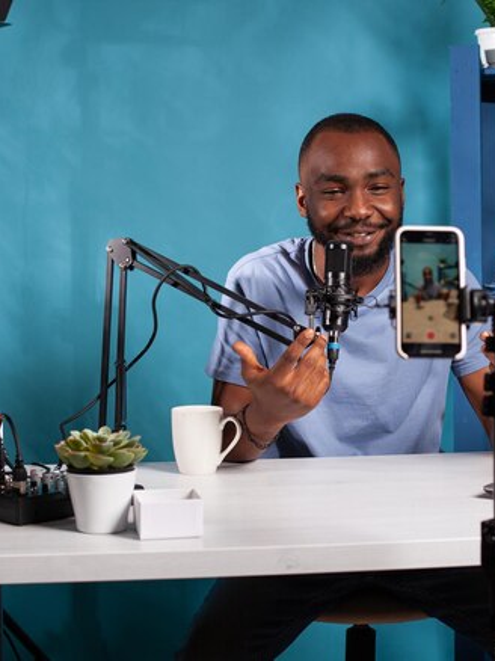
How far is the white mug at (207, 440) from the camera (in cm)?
205.3
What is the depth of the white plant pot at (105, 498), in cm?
165.6
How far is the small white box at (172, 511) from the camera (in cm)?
161.6
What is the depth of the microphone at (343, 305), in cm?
188.6
